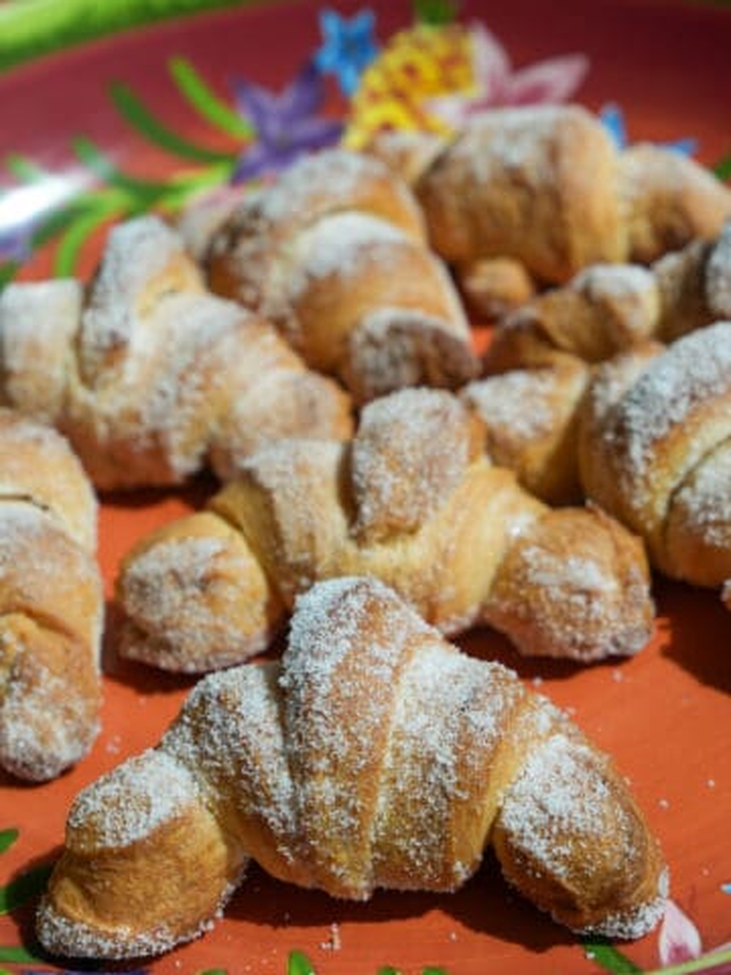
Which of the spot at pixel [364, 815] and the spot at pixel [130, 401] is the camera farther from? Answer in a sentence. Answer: That's the spot at pixel [130, 401].
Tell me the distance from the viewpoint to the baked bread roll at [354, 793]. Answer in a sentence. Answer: I'd say 32.3cm.
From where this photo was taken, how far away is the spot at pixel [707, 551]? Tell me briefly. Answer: Somewhere near 36.2cm.
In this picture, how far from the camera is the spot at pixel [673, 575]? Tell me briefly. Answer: Close to 37.3cm.
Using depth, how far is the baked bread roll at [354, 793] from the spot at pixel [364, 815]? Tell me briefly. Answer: roughly 0.4cm
